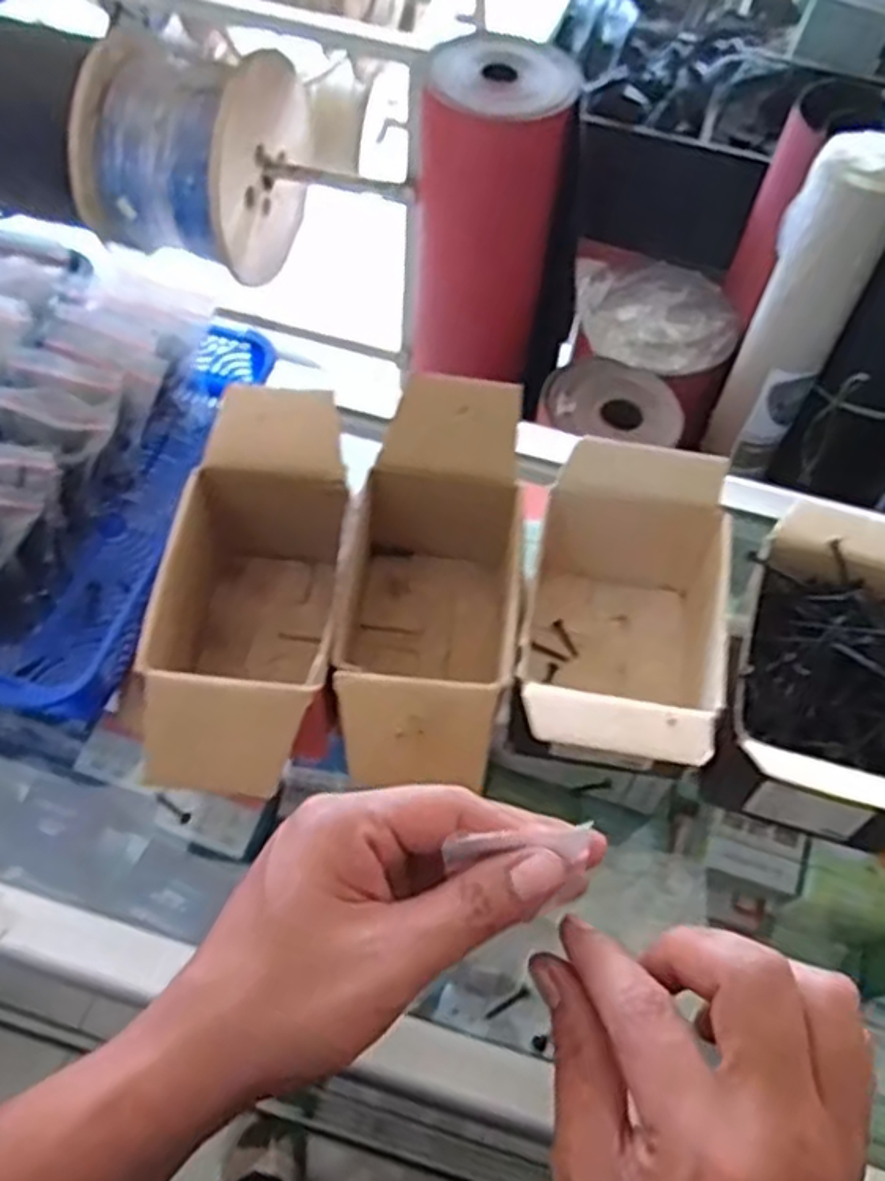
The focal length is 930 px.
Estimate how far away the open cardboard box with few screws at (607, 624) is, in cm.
46.9
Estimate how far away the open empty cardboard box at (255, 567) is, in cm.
47.1
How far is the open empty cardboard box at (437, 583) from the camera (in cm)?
47.2
